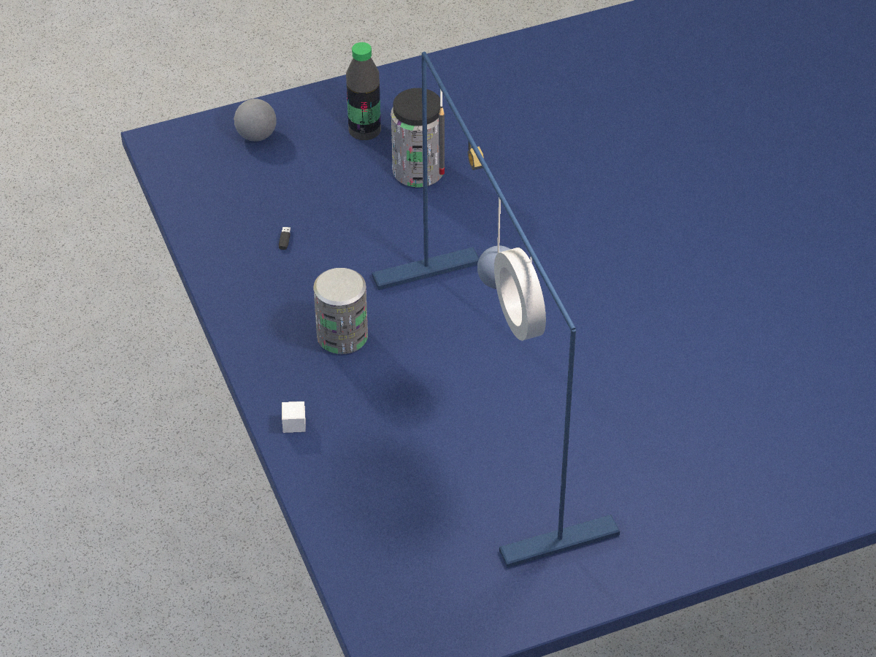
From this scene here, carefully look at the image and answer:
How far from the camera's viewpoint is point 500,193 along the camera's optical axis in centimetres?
261.7

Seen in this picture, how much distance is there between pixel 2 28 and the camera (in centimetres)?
481.8

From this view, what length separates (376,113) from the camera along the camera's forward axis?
3.283 m

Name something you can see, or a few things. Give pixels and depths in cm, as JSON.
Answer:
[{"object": "bottle", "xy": [363, 94], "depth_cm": 324.2}, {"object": "USB stick", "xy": [285, 238], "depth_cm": 315.0}]

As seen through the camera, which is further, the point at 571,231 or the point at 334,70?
the point at 334,70

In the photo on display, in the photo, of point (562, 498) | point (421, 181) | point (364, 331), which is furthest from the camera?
point (421, 181)

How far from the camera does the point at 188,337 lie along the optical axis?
415.7 centimetres

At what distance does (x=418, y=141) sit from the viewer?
3.161 m

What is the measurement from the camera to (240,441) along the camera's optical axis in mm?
3975

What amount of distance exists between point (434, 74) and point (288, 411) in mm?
509

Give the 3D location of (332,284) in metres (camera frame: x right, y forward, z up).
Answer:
(-0.149, 2.944, 0.062)

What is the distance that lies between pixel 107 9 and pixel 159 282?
91.0 centimetres

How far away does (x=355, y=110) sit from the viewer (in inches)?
128.73

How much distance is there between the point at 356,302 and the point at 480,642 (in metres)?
0.538

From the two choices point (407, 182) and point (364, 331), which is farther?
point (407, 182)

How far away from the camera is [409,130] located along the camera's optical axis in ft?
10.320

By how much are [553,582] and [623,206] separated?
28.27 inches

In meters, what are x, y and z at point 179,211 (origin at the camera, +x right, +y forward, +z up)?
(-0.397, 3.204, 0.180)
